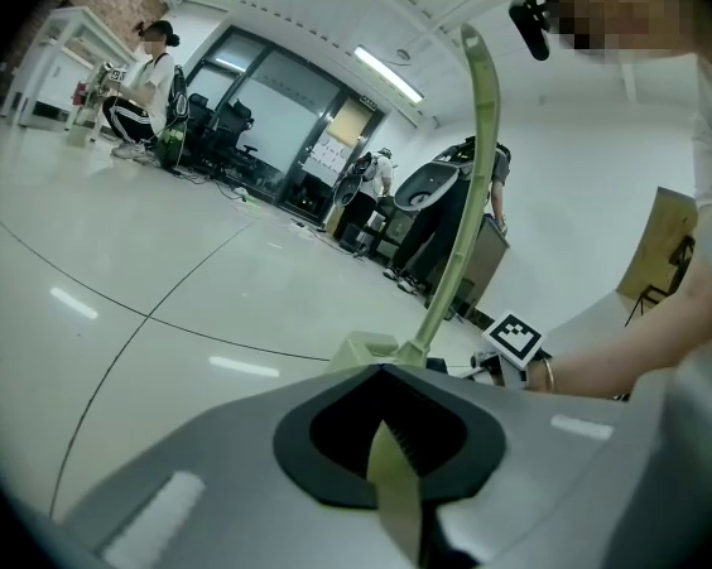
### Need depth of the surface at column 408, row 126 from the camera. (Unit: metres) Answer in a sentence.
The surface at column 408, row 126 appears at a camera distance of 2.80 m.

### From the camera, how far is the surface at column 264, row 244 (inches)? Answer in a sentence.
The range from the camera to the surface at column 264, row 244 is 26 in.

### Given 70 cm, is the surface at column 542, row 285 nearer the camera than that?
No

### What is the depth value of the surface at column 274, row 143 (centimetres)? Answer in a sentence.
Looking through the camera, the surface at column 274, row 143 is about 254 cm away.

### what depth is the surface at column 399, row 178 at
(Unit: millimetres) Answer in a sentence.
Measured from the camera, the surface at column 399, row 178 is 3028 mm away.

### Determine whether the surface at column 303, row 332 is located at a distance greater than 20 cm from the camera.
Yes

